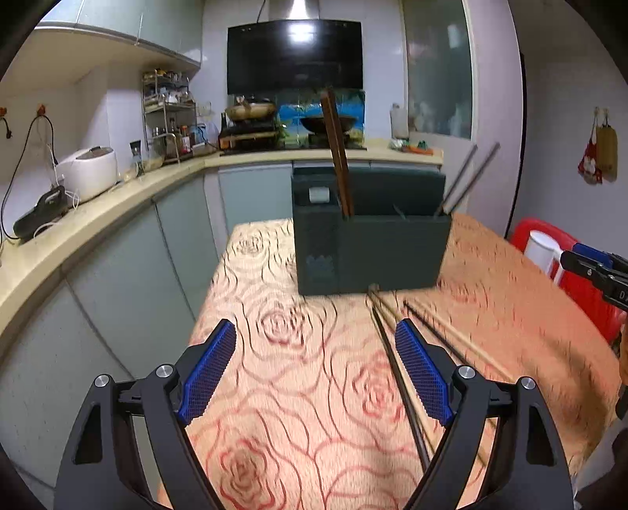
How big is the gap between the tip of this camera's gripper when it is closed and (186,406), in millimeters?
83

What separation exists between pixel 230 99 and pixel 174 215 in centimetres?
104.3

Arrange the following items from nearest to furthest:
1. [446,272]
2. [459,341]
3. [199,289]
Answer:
[459,341], [446,272], [199,289]

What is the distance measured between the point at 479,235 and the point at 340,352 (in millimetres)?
484

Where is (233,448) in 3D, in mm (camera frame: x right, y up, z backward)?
(-68, -161, -152)

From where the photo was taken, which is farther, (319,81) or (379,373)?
(319,81)

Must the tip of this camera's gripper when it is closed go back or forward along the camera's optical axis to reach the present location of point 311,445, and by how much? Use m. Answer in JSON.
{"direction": "forward", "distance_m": 0.029}

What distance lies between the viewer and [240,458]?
14.4 cm

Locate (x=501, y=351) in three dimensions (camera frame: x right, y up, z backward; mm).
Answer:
(234, -114, -218)

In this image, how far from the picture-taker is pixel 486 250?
431mm

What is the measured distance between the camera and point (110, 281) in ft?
1.466

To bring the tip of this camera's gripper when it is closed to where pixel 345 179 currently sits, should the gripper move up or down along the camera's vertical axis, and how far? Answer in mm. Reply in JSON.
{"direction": "up", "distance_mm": 117}

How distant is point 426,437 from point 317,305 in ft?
0.694

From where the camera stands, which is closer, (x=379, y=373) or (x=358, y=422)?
(x=358, y=422)

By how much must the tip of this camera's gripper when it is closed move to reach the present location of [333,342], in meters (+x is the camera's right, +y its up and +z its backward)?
(0.023, -0.058, -0.131)

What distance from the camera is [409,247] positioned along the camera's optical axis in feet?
0.969

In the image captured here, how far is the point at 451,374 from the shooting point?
7.0 cm

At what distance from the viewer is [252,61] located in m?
1.079

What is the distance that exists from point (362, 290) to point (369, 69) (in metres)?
1.626

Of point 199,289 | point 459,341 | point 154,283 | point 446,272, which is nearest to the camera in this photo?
point 459,341

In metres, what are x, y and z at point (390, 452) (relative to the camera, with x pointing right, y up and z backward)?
(0.064, -0.161, -0.147)

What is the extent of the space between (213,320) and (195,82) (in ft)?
5.668

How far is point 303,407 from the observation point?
7.62 inches

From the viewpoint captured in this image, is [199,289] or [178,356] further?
[199,289]

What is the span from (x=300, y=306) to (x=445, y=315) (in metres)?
0.197

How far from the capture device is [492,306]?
289 mm

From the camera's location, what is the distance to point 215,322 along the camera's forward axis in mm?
288
